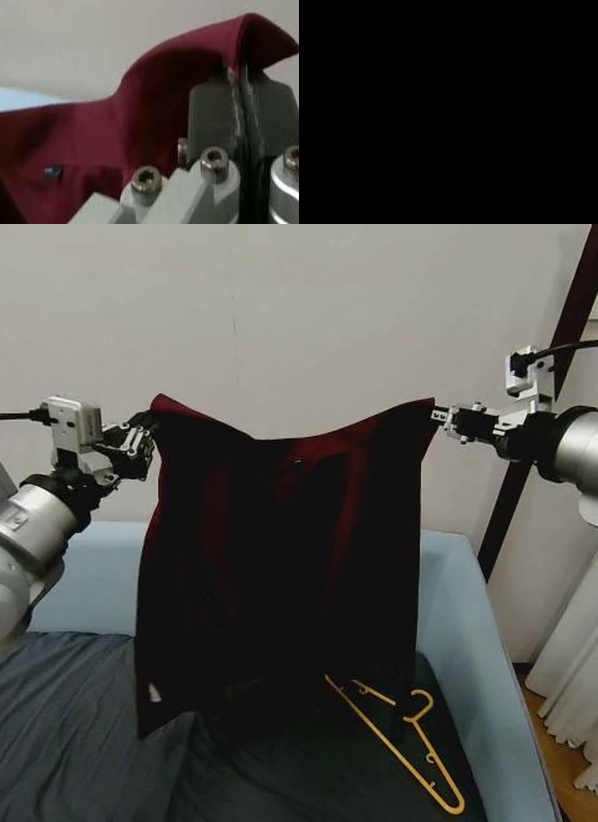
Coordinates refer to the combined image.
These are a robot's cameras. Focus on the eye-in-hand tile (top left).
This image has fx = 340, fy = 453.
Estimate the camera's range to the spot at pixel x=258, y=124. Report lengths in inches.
Roughly 3.9 in

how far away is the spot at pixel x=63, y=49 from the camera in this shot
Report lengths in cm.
Roughly 116.4 cm

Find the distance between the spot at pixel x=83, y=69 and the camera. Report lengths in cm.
Roughly 114.3 cm

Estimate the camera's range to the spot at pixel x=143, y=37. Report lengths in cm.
Roughly 92.3 cm

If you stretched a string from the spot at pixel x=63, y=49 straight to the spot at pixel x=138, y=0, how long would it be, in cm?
Roughly 38.7 cm

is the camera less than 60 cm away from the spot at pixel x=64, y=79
Nope

